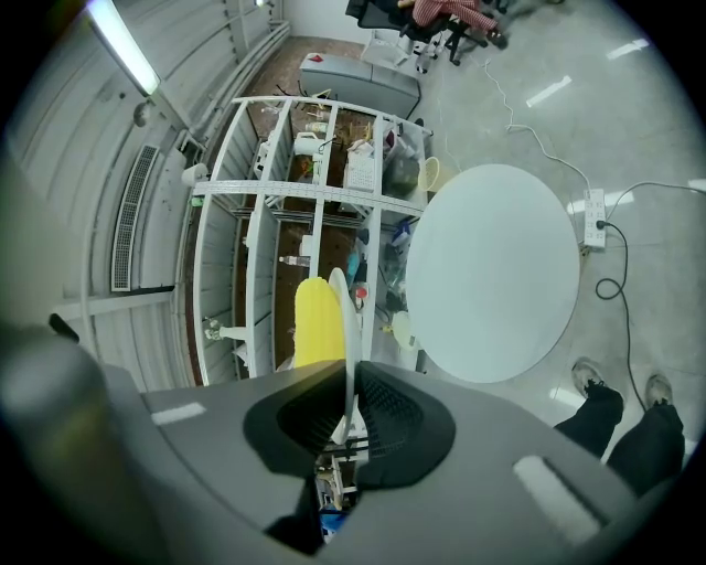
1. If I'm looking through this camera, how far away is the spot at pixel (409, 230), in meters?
Roughly 1.45 m from the viewpoint.
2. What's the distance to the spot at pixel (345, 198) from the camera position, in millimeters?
It's roughly 1127 mm from the lens.
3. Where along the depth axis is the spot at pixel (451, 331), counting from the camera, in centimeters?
Depth: 38 cm.
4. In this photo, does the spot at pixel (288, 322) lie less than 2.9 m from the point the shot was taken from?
yes
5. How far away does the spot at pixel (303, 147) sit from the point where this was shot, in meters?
Its depth is about 1.15 m.
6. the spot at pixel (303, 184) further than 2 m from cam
no
